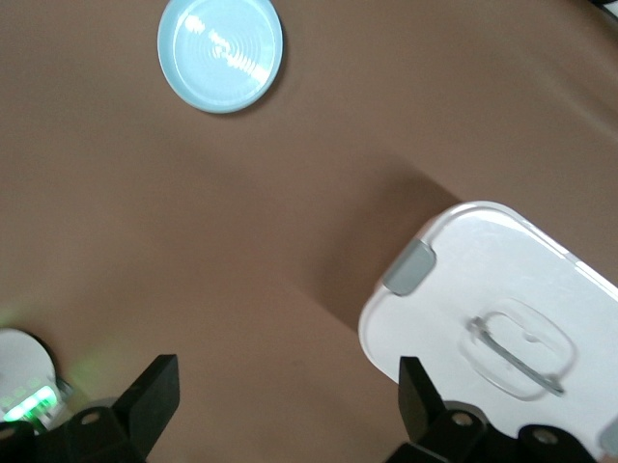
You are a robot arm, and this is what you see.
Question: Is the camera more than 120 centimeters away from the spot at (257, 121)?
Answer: No

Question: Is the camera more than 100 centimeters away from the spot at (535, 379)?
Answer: No

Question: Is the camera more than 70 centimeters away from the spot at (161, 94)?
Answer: No

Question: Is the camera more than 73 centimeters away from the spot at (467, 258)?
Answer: No

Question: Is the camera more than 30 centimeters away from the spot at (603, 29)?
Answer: Yes

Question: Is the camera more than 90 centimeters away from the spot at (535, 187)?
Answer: No

